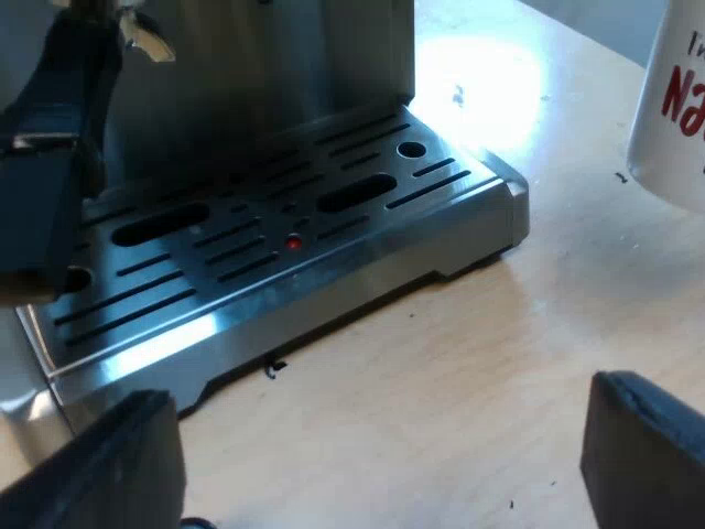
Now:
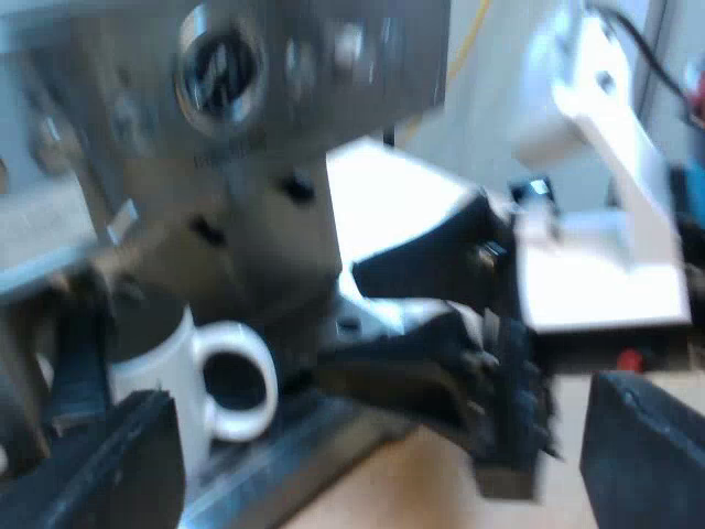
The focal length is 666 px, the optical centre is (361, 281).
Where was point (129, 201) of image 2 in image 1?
out of view
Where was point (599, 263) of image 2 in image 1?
out of view
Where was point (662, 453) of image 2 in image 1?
on the gripper
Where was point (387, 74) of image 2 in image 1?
out of view
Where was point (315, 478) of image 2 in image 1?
[345, 303]
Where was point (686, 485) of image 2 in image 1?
on the gripper
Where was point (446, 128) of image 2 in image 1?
out of view
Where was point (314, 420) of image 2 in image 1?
[352, 239]
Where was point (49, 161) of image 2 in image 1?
out of view
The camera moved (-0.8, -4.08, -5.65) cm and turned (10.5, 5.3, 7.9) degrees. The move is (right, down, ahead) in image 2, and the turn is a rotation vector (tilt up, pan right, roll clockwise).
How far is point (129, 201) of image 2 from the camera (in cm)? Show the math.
In image 1: out of view, so can't triangulate
Depth: about 27.6 cm
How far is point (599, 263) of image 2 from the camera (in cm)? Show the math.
In image 1: out of view, so can't triangulate
Depth: about 22.6 cm
